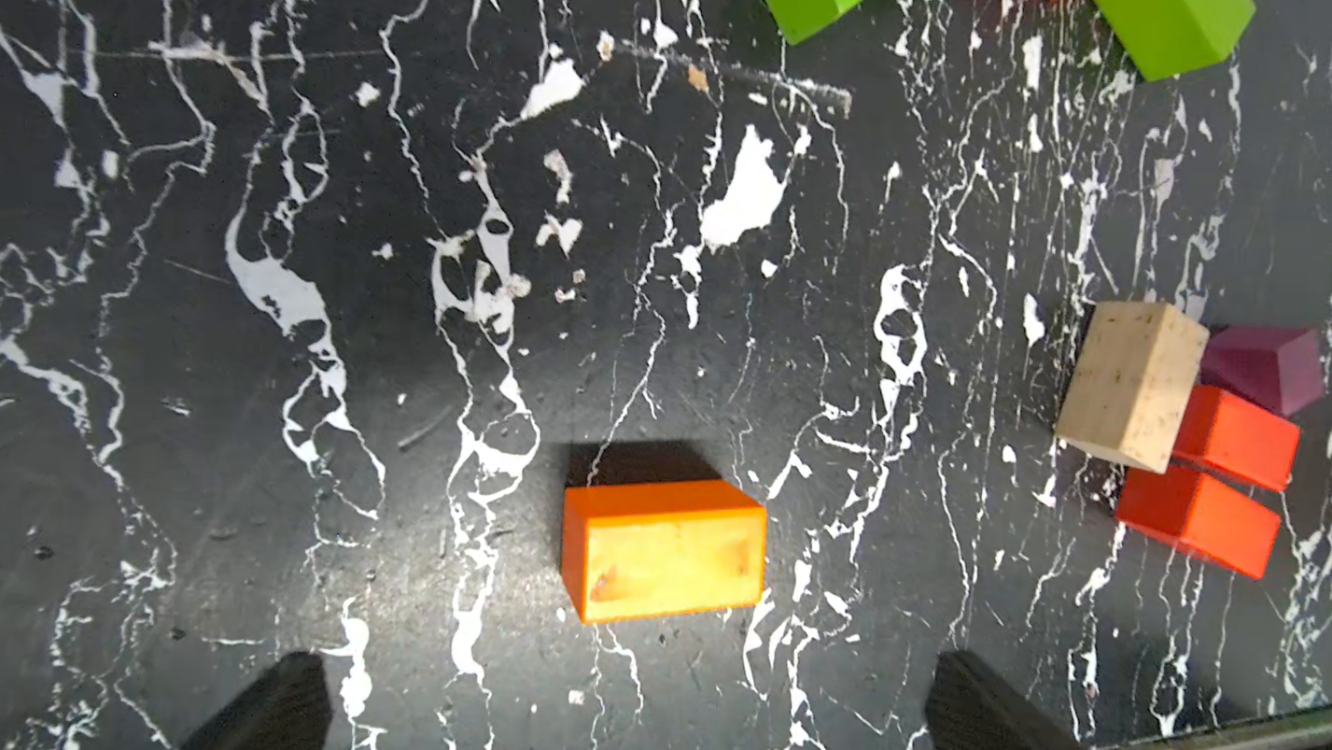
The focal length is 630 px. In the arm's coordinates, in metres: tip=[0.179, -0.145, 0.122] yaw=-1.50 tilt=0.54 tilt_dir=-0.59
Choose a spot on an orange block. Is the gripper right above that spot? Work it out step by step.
Orange block: at (665, 552)
Where the gripper would land: (511, 487)
Gap right in the picture: about 0.039 m
Gap up in the picture: about -0.014 m
Picture right, in the arm's axes = (cos(yaw), sin(yaw)) = (cos(-1.50), sin(-1.50)) = (0.071, -0.997)
Picture up, in the arm's axes = (-sin(yaw), cos(yaw)) = (0.997, 0.071)
Move = gap right * picture right + gap up * picture up = 0.039 * (0.071, -0.997) + (-0.014) * (0.997, 0.071) = (-0.011, -0.040) m
Target = tip + move = (0.179, -0.145) + (-0.011, -0.040) = (0.168, -0.185) m
Distance to move = sqrt((-0.011)^2 + (-0.040)^2) = 0.041 m
Lined up (within 0.02 m)? 0.041 >= 0.02, so no
